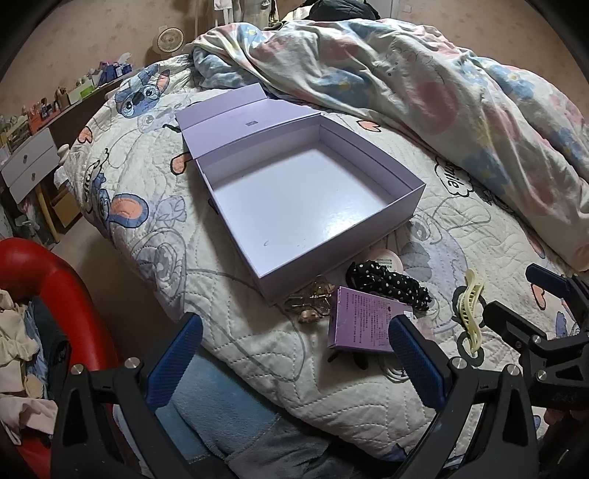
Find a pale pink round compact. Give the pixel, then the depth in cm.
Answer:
(385, 255), 23.7 cm

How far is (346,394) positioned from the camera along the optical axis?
0.17 metres

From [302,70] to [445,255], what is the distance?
0.55 metres

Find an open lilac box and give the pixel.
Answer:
[412,192]

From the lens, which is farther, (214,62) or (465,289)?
(214,62)

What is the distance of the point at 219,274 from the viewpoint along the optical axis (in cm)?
23.2

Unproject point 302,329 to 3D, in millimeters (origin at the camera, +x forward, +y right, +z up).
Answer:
(206, 8, -76)

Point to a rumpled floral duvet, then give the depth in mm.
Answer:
[423,88], 323 mm

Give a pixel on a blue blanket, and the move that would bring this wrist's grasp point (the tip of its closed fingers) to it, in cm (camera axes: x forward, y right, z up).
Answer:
(221, 416), offset (4.2, -7.2, -13.2)

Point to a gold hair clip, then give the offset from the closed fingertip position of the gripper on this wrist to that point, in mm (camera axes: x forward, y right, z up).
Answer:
(311, 304), offset (67, 16, -14)

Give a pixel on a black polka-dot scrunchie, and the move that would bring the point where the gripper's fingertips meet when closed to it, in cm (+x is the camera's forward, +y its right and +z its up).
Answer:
[390, 281], offset (7.0, 9.3, 0.4)

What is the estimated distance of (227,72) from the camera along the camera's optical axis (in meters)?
0.54

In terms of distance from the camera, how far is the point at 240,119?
1.194ft

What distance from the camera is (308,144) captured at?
14.60 inches

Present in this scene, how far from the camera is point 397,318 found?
100mm

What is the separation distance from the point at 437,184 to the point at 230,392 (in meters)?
0.44

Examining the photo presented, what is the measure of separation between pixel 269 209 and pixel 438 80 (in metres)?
0.44

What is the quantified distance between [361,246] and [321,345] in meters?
0.11

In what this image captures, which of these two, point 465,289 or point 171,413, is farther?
point 465,289

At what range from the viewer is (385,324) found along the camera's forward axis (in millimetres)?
179

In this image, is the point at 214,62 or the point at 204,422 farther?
the point at 214,62

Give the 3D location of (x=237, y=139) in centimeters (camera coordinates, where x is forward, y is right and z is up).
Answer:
(30.2, -8.3, 16.4)

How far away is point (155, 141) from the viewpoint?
39.8cm
